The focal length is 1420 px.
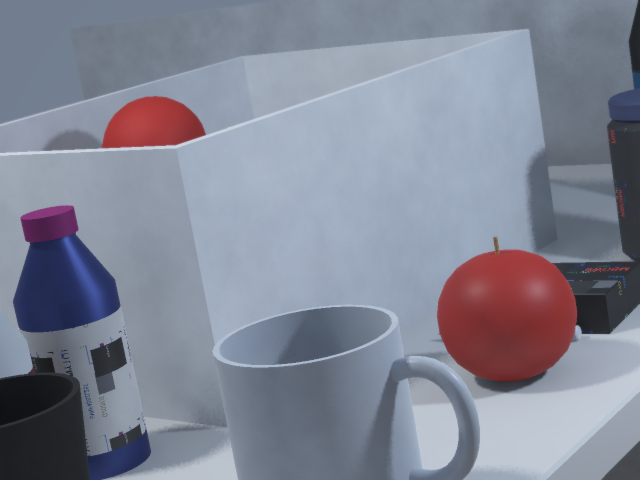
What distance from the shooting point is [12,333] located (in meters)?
0.730

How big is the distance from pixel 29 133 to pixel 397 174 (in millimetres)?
304

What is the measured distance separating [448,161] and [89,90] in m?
0.885

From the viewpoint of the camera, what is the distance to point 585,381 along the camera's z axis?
2.673ft

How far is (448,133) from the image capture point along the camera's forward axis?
1.015m

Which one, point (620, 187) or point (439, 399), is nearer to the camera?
point (439, 399)

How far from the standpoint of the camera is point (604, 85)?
140.2 centimetres

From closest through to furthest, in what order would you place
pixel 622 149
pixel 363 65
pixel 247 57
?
pixel 622 149 < pixel 363 65 < pixel 247 57

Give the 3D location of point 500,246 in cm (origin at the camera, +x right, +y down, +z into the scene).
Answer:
(13.6, 0.5, 107.1)

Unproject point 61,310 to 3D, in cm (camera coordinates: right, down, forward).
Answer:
(-14.1, 3.8, 77.2)

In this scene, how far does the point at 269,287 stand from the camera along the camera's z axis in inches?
34.08

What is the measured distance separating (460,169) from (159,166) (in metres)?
0.288

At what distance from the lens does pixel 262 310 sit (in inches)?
33.89

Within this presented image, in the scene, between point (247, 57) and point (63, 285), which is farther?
point (247, 57)

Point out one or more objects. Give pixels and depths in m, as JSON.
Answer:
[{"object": "bottle", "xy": [81, 337], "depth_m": 0.777}]

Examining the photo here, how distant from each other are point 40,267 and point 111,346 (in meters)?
0.059

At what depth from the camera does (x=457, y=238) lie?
102.5cm

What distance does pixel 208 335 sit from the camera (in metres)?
0.830
